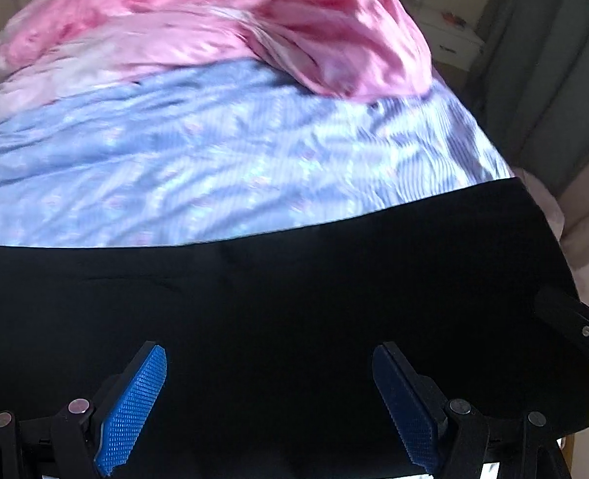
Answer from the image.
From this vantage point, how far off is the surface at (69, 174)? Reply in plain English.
299 mm.
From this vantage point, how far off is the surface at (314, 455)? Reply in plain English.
191 mm.
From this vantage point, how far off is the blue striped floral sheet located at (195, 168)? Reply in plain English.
317 mm.
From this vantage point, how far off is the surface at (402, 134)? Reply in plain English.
391 mm.
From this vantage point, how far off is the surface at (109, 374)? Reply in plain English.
207 mm.
